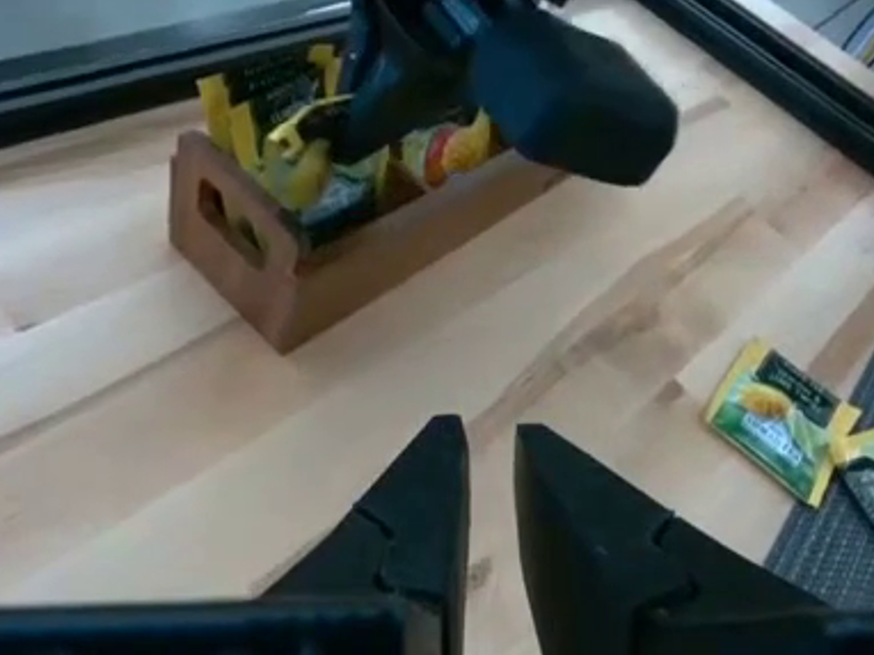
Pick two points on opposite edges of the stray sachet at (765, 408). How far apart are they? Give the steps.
Actual size: about 6.2 cm
Endpoints: (723, 378), (831, 455)
Apparent size = sqrt((831 - 723)^2 + (455 - 378)^2) = 133 px
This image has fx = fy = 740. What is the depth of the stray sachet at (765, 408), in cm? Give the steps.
Distance = focal length * actual size / apparent size = 740 * 6.2 / 133 = 34.5 cm
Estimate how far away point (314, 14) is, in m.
0.45
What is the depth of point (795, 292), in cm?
44.1
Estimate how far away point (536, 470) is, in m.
0.09
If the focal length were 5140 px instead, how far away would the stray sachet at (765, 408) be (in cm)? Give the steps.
Distance = focal length * actual size / apparent size = 5140 * 6.2 / 133 = 239.6 cm
